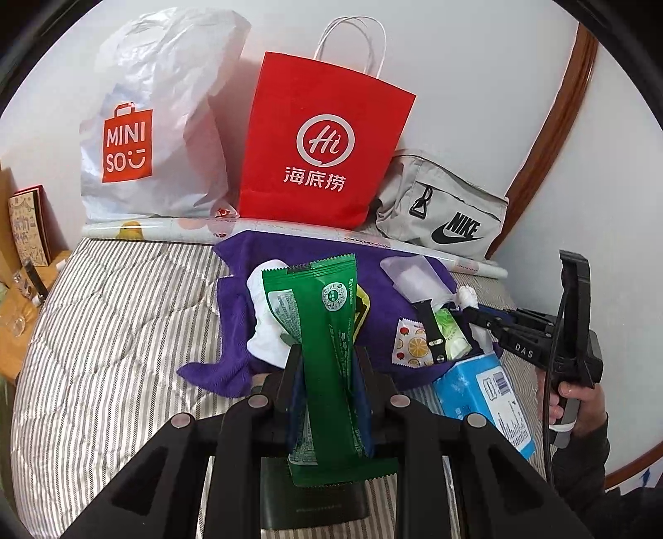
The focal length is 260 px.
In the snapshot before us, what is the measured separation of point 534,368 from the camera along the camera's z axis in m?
0.378

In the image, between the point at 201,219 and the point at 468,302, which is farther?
the point at 201,219

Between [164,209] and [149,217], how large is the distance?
30mm

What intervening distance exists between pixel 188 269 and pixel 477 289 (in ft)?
1.791

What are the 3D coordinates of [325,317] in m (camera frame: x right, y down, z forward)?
(-0.001, 0.015, 0.123)

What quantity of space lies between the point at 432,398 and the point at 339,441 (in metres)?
0.227

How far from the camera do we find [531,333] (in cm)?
18.8

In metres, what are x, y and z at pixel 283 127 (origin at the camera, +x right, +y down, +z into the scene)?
(-0.062, -0.221, 0.300)

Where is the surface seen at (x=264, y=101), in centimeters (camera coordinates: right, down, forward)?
(-8.4, -24.8, 26.5)

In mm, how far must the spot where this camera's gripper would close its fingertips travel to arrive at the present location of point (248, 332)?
124

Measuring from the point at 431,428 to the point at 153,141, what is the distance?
0.355m

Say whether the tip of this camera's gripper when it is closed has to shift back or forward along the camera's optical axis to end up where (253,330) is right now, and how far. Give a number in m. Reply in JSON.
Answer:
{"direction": "forward", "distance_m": 0.107}

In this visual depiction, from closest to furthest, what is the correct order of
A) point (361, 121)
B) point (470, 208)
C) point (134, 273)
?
point (134, 273) → point (361, 121) → point (470, 208)

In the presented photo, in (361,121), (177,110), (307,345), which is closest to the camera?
(307,345)

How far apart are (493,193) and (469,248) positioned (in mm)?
146

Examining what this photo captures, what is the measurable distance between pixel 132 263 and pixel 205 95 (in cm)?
23.8

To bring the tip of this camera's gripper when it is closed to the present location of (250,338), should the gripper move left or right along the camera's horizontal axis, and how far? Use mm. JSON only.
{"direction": "left", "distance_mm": 70}

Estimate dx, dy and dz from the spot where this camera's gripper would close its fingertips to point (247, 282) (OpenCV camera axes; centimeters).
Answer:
(-8.3, -4.0, 12.6)

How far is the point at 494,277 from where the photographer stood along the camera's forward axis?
1.774 ft

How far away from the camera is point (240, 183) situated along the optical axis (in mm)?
382

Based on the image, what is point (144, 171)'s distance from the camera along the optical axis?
0.230m

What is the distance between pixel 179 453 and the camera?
5.0 centimetres

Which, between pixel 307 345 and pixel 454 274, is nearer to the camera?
pixel 307 345

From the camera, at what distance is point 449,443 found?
63 millimetres

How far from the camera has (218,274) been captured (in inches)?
12.17

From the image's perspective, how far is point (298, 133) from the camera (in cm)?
31.0

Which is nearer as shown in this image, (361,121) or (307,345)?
(307,345)
